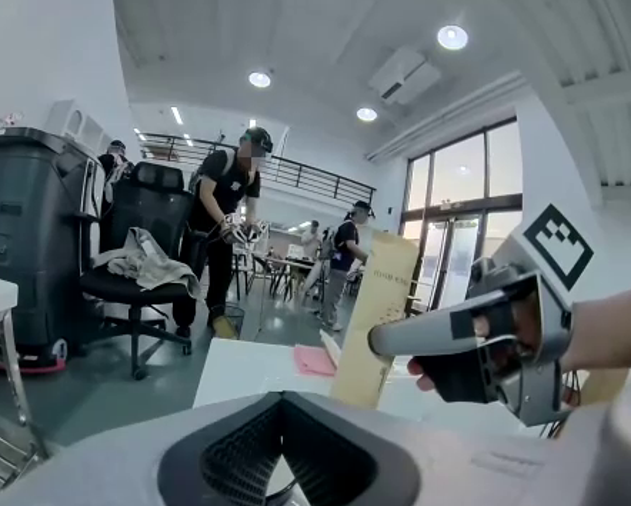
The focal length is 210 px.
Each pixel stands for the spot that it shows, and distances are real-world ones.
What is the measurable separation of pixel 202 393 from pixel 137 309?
0.988 m

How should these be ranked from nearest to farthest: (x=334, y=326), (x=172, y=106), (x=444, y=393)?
(x=444, y=393) → (x=334, y=326) → (x=172, y=106)

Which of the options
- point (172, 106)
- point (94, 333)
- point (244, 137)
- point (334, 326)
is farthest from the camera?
point (172, 106)

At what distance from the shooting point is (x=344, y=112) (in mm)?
5672

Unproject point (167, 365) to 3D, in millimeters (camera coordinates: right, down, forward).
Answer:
(-767, 572, 867)

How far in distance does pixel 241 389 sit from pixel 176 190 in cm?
137.4

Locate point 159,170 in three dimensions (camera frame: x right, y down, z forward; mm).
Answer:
(-970, -562, 1150)

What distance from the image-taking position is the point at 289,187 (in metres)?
6.031

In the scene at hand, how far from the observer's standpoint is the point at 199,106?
194.37 inches

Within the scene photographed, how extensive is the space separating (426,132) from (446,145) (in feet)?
2.001

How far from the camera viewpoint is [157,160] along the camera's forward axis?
4738 millimetres

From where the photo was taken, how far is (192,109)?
5040 mm

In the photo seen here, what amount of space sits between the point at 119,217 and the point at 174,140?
19.012 ft

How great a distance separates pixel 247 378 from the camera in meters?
0.296

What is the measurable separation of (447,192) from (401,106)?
250.5 centimetres

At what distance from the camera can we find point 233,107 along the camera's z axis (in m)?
5.190

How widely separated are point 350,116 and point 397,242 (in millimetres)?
6930

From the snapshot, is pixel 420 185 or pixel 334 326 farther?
pixel 420 185

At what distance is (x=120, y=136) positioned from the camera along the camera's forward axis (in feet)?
7.238

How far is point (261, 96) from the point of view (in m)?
5.160

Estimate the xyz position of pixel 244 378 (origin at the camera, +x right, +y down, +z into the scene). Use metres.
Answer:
(-0.110, 0.198, 0.294)

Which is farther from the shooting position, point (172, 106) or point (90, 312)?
point (172, 106)

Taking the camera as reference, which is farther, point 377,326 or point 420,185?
point 420,185
